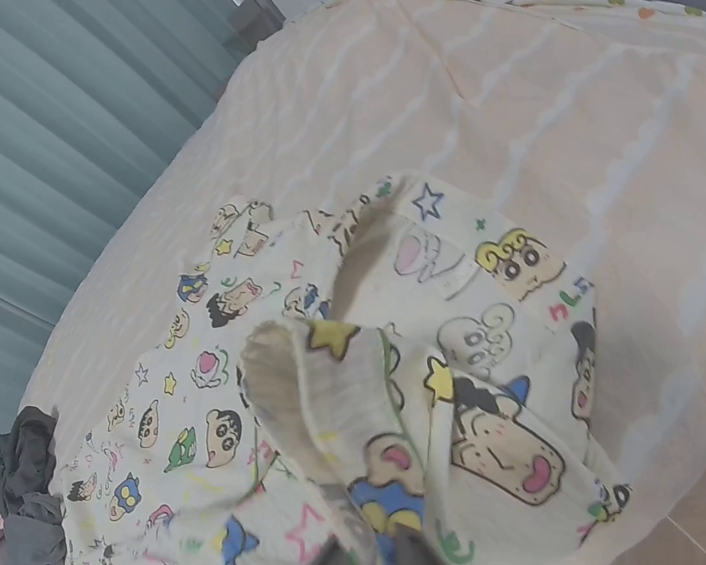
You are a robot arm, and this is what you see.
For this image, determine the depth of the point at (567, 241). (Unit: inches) 6.7 inches.
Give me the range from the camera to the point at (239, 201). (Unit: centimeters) 41.4 centimeters.
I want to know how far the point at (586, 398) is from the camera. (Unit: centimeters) 12.0 centimeters.
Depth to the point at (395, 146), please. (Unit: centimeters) 31.6 centimeters.
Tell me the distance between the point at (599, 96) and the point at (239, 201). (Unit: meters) 0.389 meters.
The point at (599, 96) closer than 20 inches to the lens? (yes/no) Yes.
